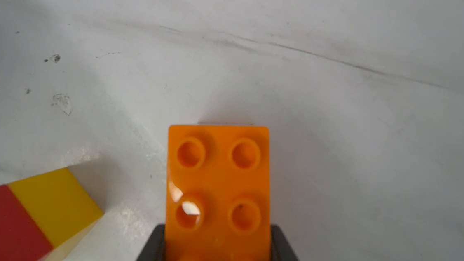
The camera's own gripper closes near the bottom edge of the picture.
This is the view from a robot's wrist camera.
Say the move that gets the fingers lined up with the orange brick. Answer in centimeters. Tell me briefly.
Slide 0.0cm to the right and 1.9cm up.
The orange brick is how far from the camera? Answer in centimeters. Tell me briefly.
The depth is 7.9cm.
